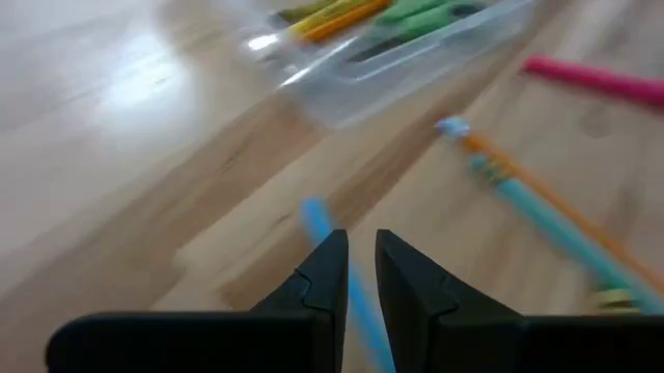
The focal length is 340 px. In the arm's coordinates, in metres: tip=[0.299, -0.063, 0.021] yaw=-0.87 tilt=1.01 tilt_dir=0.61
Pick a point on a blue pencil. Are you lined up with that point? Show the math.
Blue pencil: pixel (316, 221)
Spot straight below the gripper: (348, 282)
Error right in the picture ~ -0.014 m
Error up in the picture ~ 0.027 m
Picture right, in the arm's axes = (cos(yaw), sin(yaw)) = (cos(-0.87), sin(-0.87)) = (0.645, -0.764)
Picture up, in the arm's axes = (-sin(yaw), cos(yaw)) = (0.764, 0.645)
Move = error right * picture right + error up * picture up = -0.014 * (0.645, -0.764) + 0.027 * (0.764, 0.645) = (0.012, 0.028) m
New position = tip + move = (0.299, -0.063) + (0.012, 0.028) = (0.311, -0.035) m
Distance to move = sqrt(0.012**2 + 0.028**2) = 0.030 m
Lined up (within 0.02 m)? 0.030 >= 0.02, so no
